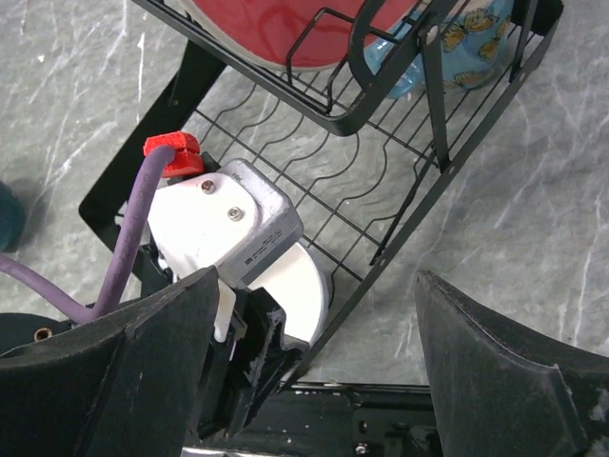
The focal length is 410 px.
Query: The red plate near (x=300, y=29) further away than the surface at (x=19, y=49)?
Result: no
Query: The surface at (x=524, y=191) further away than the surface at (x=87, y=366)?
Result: yes
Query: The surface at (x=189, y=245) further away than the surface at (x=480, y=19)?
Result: no
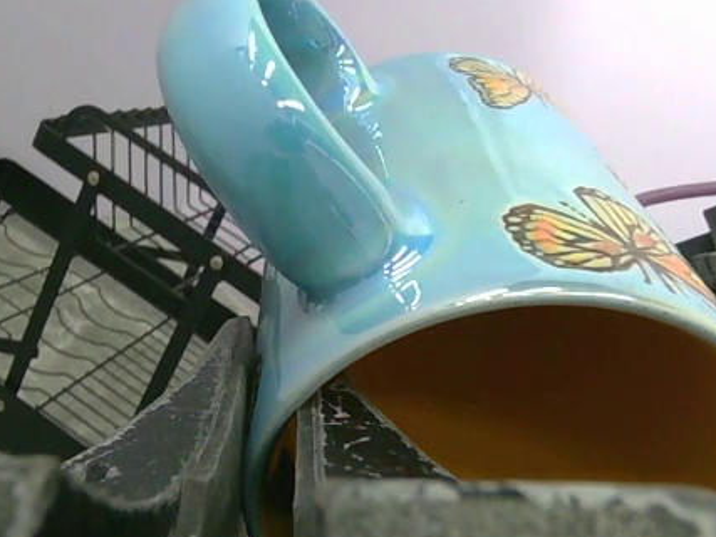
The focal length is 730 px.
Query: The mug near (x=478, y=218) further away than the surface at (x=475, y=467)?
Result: no
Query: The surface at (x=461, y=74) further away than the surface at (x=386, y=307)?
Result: yes
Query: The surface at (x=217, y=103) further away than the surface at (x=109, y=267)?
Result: no
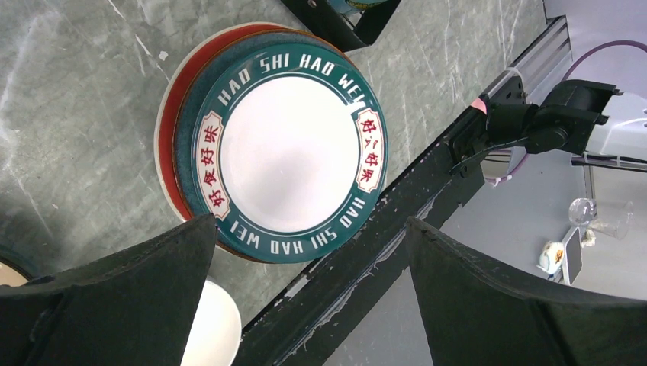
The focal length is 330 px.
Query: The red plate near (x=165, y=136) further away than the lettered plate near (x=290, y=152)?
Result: no
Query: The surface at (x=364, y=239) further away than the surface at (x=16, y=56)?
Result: yes
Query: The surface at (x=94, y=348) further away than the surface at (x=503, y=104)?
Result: no
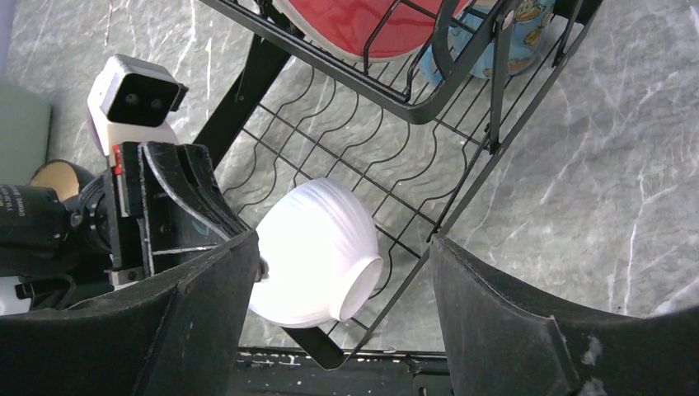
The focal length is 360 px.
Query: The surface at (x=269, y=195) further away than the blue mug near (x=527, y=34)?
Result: yes
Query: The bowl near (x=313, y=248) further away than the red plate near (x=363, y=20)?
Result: yes
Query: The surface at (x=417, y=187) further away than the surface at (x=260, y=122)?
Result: no
